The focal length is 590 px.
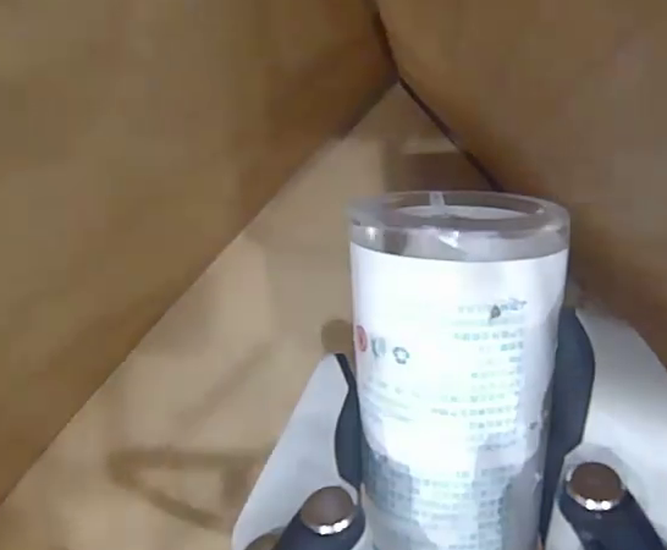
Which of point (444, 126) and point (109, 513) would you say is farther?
point (109, 513)

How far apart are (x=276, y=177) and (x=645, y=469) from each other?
0.130m

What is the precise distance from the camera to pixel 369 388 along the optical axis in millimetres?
107

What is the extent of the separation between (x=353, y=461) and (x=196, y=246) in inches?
3.59

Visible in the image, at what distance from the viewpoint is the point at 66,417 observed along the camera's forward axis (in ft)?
0.685

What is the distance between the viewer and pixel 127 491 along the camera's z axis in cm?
21.6

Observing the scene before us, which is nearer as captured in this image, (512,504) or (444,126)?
(512,504)

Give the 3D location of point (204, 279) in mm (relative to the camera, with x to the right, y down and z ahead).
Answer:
(-39, 3, 198)

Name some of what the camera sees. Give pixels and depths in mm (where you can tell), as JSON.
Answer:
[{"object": "small bottle", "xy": [448, 296], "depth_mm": 95}, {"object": "box", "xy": [22, 116]}]

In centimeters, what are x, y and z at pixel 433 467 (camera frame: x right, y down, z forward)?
(1.6, 3.4, 10.0)

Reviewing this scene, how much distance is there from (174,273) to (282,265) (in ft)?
0.098

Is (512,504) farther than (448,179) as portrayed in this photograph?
No

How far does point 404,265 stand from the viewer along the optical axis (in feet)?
0.320

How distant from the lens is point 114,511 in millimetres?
218

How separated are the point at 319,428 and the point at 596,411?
0.159 feet

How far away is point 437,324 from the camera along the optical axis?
0.097m

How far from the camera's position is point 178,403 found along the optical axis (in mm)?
207

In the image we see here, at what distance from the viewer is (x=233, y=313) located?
7.75 inches
